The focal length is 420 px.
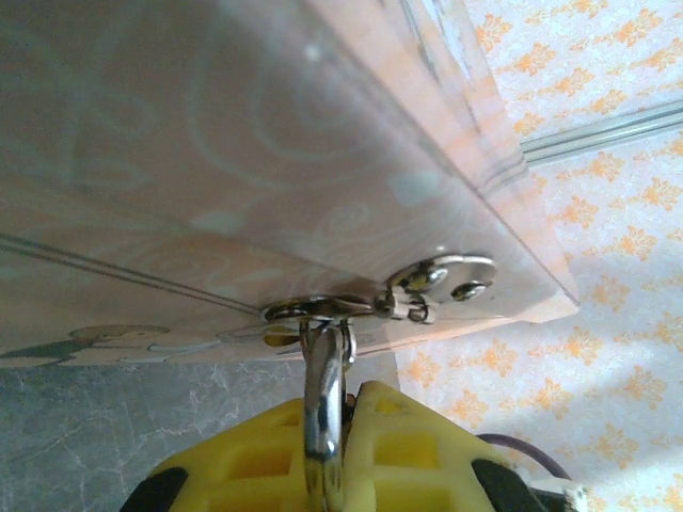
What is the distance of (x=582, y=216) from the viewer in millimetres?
699

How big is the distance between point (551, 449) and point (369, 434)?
0.671 m

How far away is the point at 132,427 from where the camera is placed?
0.143 m

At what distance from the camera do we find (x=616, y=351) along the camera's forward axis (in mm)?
624

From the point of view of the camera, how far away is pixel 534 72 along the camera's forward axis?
0.589m

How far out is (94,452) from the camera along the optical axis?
4.99 inches

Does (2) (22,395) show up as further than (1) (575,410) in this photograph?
No

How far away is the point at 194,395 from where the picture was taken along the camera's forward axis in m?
0.178

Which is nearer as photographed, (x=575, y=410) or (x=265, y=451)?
(x=265, y=451)

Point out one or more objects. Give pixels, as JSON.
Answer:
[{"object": "pink tin", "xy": [267, 139]}, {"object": "hasp ring", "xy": [320, 309]}]

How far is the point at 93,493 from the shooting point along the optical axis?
12.4 cm

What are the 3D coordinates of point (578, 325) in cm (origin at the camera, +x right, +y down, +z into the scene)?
(37.9, 10.8, 65.1)

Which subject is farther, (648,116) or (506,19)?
(648,116)

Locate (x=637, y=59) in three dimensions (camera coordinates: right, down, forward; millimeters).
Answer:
(425, -279, 586)

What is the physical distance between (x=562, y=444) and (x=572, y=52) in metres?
0.553

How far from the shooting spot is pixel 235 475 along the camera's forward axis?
63 mm

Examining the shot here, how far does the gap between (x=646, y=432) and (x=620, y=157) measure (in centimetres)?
43.6
